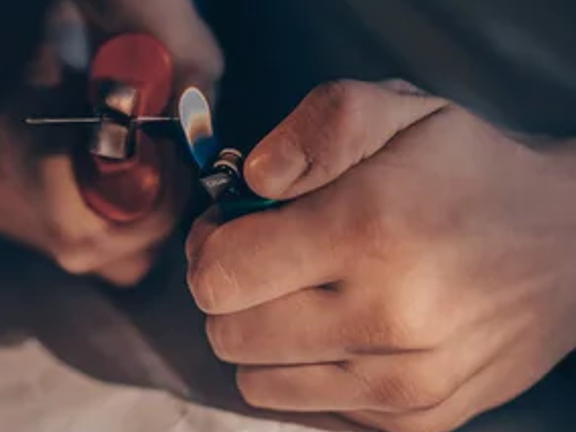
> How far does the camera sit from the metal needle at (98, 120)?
46.0cm
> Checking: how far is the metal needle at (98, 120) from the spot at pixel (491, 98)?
12.5cm
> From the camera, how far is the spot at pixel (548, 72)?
49.8cm
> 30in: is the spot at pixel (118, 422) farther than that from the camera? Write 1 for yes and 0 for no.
0
